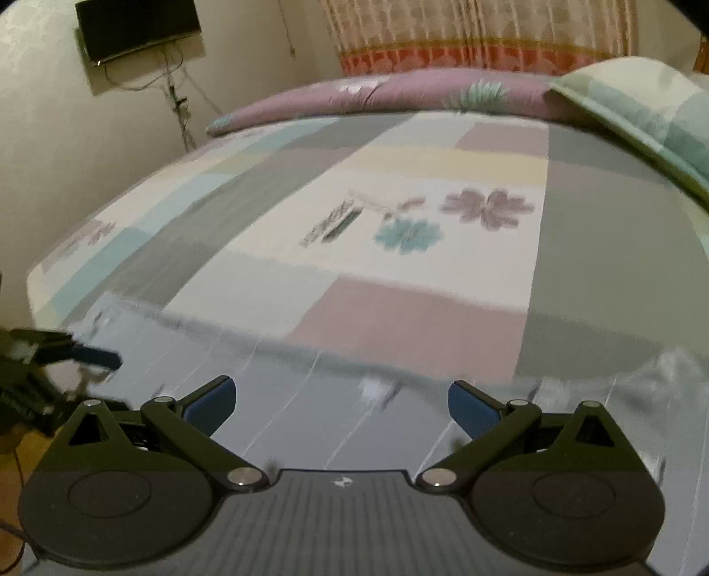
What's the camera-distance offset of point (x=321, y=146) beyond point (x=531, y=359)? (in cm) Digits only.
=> 45.3
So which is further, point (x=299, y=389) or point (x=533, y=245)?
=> point (x=533, y=245)
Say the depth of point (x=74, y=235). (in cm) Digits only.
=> 76.9
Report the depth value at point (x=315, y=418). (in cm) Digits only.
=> 19.9
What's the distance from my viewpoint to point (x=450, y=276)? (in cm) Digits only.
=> 27.9
